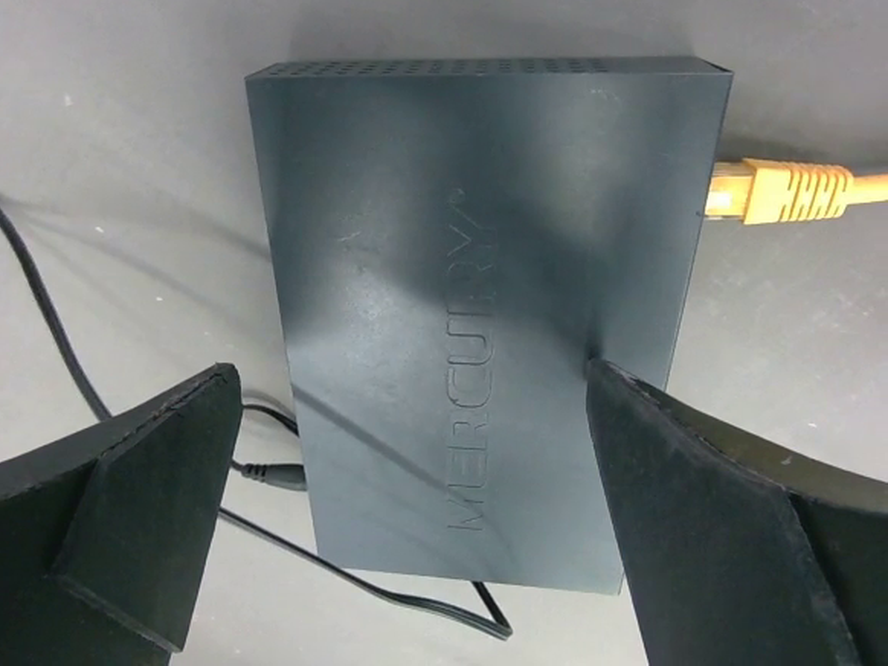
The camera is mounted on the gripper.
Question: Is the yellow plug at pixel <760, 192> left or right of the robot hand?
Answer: right

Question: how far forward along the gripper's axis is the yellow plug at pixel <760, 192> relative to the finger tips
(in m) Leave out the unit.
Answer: 0.024

